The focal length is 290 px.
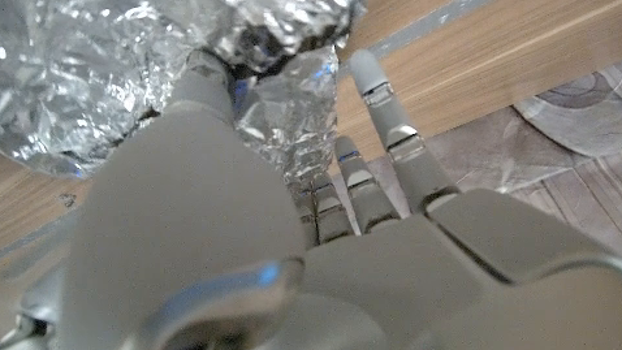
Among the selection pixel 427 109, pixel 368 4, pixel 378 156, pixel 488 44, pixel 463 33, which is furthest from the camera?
pixel 378 156

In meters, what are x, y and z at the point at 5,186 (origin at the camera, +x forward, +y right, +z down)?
(0.216, -0.238, 0.008)

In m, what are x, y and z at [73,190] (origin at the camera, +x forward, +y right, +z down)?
(0.254, -0.216, 0.013)

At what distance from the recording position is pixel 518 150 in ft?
1.247

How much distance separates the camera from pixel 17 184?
217 millimetres

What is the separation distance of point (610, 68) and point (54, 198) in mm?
625

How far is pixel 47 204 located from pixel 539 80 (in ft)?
1.736

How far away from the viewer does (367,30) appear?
0.569ft

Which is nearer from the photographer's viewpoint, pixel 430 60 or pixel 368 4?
pixel 368 4

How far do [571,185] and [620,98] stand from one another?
0.372ft

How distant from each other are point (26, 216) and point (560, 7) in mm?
489

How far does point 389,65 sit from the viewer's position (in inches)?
8.52

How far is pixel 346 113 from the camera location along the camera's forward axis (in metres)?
0.272

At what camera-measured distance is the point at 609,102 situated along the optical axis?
1.169ft

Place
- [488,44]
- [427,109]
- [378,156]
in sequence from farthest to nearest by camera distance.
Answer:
[378,156] → [427,109] → [488,44]

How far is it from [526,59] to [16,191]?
45.8 centimetres

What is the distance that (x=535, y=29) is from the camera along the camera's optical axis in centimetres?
23.0

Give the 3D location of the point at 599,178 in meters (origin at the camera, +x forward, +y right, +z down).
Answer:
(0.338, 0.322, 0.003)

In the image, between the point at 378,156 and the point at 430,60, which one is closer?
the point at 430,60

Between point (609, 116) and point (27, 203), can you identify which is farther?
point (609, 116)

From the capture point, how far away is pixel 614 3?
22.9 centimetres

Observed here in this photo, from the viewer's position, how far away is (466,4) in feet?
0.587

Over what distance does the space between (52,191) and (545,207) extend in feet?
1.675
